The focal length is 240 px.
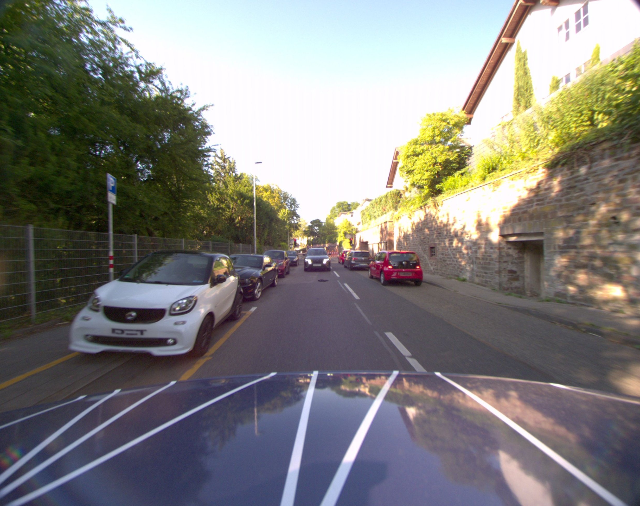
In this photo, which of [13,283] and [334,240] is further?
[334,240]

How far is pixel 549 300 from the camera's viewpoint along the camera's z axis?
6.55 m

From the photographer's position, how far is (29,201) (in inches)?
177

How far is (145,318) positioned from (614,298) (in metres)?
8.83

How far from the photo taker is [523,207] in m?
7.31

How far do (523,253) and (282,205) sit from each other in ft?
181

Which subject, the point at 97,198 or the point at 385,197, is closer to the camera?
the point at 97,198

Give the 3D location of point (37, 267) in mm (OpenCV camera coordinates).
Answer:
(-5797, 297, 4755)

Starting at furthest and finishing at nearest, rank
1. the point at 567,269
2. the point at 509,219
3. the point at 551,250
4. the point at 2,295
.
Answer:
the point at 509,219
the point at 551,250
the point at 567,269
the point at 2,295

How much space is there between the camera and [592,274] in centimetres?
557

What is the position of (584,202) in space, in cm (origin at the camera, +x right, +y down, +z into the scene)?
(624, -120, 572)

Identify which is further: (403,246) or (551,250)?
(403,246)

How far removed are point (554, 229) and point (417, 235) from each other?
8.24 meters

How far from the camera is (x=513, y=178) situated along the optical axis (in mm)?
7539

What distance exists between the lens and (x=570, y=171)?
598 cm

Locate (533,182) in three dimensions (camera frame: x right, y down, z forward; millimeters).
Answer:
(6137, -2021, 6920)

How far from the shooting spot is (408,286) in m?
10.7

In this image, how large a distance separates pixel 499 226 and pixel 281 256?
10750 millimetres

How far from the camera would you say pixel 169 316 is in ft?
10.4

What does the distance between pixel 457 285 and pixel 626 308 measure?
198 inches

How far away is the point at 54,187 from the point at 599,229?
11.6 metres

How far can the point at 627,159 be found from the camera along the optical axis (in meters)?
4.84

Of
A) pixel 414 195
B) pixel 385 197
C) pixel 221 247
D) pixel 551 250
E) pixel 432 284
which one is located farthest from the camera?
pixel 385 197
